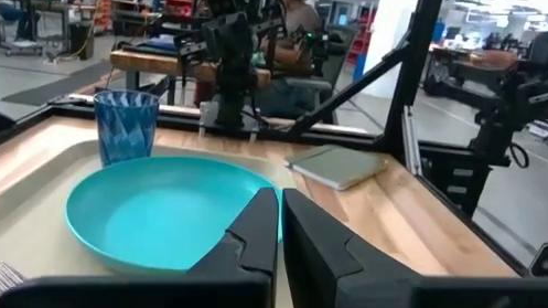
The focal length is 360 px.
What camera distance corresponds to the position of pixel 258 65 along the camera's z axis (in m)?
0.654

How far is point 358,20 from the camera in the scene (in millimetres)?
5096

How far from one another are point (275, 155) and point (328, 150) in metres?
0.114

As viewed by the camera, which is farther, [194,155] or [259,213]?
[194,155]

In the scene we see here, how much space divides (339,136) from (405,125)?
142 mm

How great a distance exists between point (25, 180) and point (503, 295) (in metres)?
0.507

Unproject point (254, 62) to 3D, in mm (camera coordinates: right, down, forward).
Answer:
(-36, -164, 636)

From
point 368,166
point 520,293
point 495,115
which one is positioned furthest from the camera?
point 495,115

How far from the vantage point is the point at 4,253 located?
336 millimetres

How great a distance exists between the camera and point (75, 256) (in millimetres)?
348

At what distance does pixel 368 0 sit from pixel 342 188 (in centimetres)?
507.2

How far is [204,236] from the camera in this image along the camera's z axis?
1.343ft

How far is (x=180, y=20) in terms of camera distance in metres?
1.823

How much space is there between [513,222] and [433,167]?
7.189 ft

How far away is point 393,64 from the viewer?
0.728 m

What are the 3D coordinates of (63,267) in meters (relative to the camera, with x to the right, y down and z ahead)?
(-0.202, 0.109, 0.332)

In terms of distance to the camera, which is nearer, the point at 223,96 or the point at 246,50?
the point at 246,50

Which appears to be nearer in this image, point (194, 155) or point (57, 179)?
point (57, 179)

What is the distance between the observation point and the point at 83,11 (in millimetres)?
4869

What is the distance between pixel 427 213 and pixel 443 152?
0.986 ft

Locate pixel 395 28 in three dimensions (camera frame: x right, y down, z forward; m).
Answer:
(1.555, -1.619, 4.620)

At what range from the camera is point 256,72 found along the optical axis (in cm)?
66.8

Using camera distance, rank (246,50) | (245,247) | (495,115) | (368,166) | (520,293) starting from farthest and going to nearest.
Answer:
(495,115), (368,166), (246,50), (245,247), (520,293)
